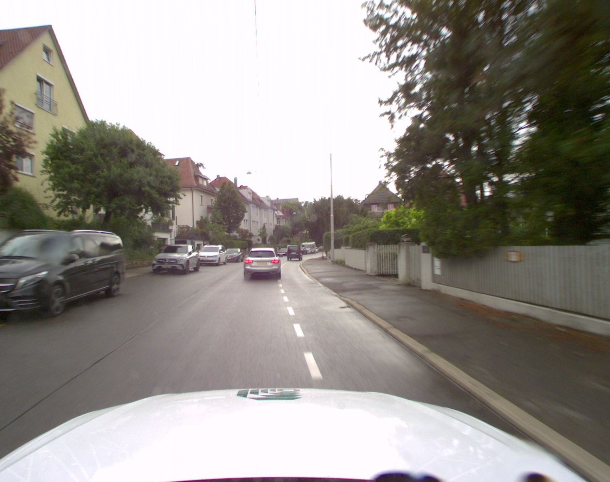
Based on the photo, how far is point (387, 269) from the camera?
57.8 feet

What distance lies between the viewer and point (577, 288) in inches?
249

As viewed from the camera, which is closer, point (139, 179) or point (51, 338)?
point (51, 338)

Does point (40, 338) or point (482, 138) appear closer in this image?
point (40, 338)

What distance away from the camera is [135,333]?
20.5ft

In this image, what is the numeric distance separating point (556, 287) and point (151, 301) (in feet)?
28.8

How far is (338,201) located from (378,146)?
43.2m

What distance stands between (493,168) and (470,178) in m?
0.52

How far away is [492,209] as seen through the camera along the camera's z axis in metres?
8.50

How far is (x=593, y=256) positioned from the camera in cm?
601

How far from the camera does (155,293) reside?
37.2 ft

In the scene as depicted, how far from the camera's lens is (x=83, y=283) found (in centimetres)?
903

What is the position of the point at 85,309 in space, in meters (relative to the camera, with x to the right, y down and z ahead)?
(-5.05, 1.54, 8.31)

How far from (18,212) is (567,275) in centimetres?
1979

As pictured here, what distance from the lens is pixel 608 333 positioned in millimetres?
5715

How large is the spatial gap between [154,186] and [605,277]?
21.1 m

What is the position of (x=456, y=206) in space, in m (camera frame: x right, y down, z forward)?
(3.28, -0.75, 9.01)

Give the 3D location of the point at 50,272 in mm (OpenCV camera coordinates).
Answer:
(-5440, 655, 7652)

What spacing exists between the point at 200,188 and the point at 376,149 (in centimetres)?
4655

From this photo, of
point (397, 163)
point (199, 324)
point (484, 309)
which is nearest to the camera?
point (199, 324)

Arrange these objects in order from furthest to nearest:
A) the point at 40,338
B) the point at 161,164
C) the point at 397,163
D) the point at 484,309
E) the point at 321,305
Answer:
the point at 161,164 → the point at 397,163 → the point at 321,305 → the point at 484,309 → the point at 40,338

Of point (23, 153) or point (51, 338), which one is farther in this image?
point (23, 153)

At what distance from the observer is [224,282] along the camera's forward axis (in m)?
15.3
